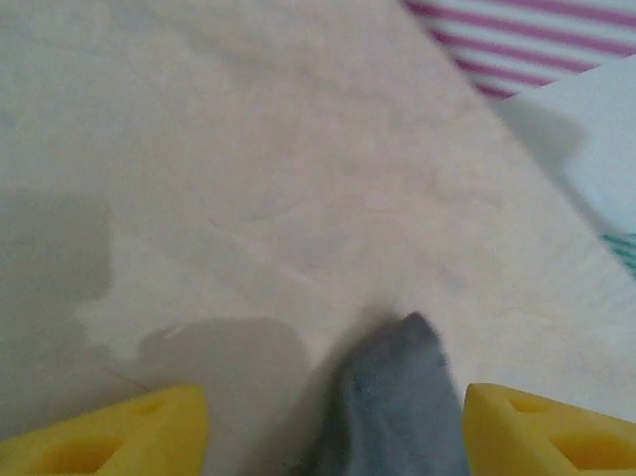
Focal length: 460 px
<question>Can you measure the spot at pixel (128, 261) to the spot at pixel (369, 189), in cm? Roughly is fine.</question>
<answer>Straight line: 6 centimeters.</answer>
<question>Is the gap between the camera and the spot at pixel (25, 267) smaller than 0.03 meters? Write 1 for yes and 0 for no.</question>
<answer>0</answer>
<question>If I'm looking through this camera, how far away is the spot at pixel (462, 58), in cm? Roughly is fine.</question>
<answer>The camera is 14 centimeters from the spot at pixel (462, 58).</answer>
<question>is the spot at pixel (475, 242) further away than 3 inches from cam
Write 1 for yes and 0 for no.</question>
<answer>1</answer>
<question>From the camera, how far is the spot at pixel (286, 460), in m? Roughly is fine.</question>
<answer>Depth: 0.11 meters.</answer>
